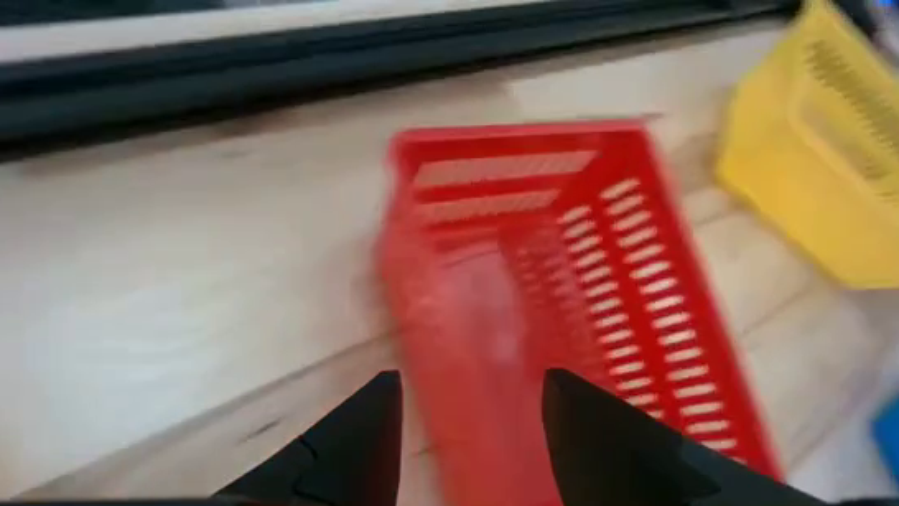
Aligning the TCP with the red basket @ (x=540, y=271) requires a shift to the right.
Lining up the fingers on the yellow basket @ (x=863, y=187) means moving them 8.5 in to the right and 0.7 in up.
